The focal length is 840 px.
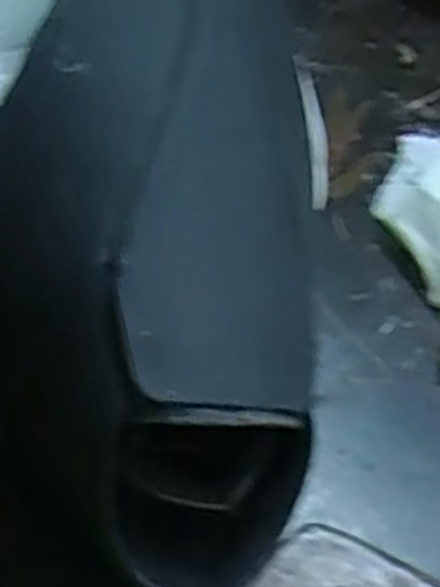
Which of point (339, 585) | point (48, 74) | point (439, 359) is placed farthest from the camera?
point (439, 359)

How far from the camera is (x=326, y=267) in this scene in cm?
46.3

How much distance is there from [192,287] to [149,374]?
0.136ft

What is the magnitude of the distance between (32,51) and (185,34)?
0.187 feet

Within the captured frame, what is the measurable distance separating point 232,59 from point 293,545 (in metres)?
0.20

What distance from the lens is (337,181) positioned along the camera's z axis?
50.9 centimetres

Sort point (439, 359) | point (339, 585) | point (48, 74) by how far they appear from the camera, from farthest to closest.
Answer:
point (439, 359), point (339, 585), point (48, 74)

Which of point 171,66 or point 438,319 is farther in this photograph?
point 438,319

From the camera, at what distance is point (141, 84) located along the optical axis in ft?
1.00

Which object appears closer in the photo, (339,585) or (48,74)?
(48,74)

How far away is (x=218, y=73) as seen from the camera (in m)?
0.33

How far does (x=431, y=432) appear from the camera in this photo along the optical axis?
423 millimetres

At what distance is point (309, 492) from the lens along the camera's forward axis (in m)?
0.39

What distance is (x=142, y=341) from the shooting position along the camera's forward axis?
0.952 ft

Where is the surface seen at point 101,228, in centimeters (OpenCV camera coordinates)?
(-4.2, -2.3, 29.7)

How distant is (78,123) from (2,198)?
1.57 inches

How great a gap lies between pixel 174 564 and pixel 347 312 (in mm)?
194

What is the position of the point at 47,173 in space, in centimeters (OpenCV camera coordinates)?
(-6.2, -4.3, 30.2)

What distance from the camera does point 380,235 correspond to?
1.612 ft

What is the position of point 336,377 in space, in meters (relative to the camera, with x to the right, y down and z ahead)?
(0.058, 0.043, 0.432)

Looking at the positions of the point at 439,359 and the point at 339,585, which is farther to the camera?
the point at 439,359

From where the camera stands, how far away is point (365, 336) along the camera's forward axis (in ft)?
1.48

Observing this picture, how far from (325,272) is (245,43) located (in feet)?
0.50
